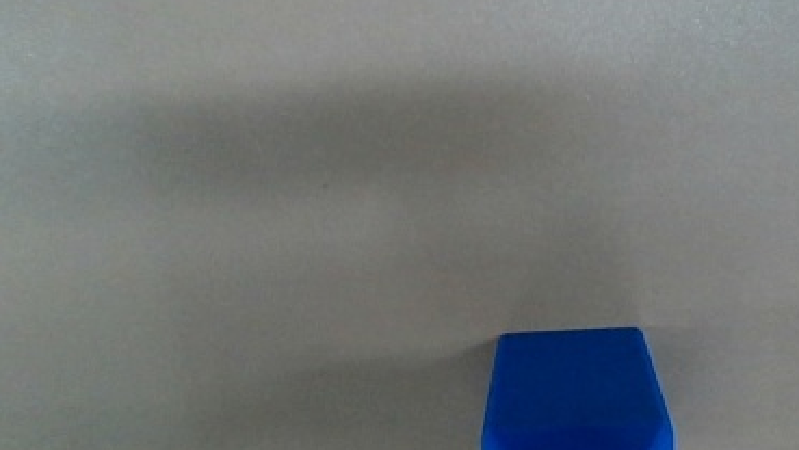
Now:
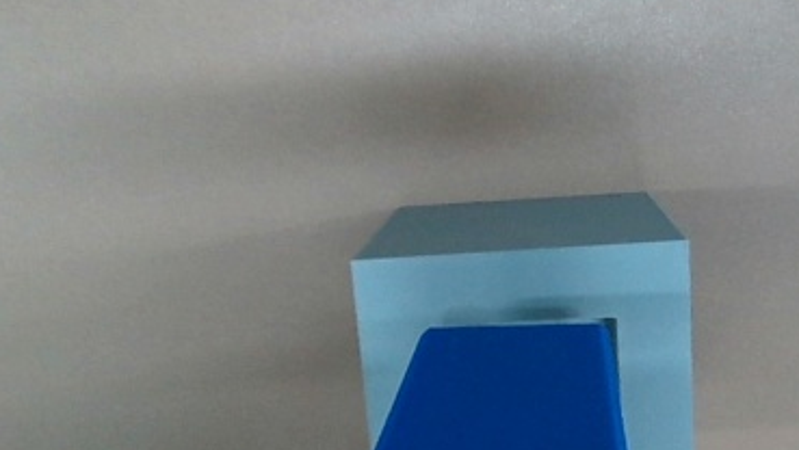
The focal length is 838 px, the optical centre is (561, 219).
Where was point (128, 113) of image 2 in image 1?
out of view
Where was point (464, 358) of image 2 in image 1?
moved
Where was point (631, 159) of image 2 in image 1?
out of view
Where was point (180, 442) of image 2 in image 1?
out of view
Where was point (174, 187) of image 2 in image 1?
out of view
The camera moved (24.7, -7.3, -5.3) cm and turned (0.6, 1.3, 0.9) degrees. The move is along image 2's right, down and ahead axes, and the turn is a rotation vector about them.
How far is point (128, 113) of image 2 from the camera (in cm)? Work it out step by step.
Same point in image 1: out of view, so can't triangulate
Depth by eye: about 28.7 cm
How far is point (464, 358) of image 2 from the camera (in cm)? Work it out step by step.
Same point in image 1: it moved, so can't triangulate
Depth by eye: about 18.2 cm
